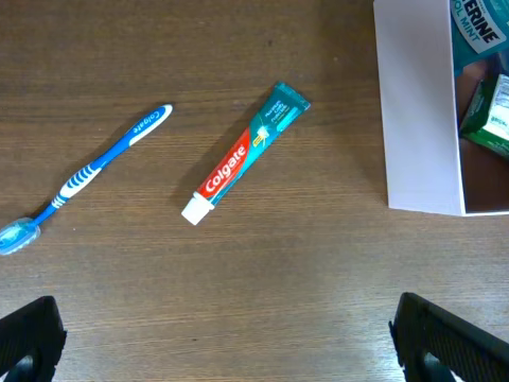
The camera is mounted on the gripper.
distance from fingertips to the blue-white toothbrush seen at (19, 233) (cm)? Around 25.2 centimeters
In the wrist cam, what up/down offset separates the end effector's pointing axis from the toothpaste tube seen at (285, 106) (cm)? Up: 0.7 centimeters
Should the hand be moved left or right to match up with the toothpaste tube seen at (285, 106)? Right
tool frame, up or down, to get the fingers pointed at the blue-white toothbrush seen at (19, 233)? Down
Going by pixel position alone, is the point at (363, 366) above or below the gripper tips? Below
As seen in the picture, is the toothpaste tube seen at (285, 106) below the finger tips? No
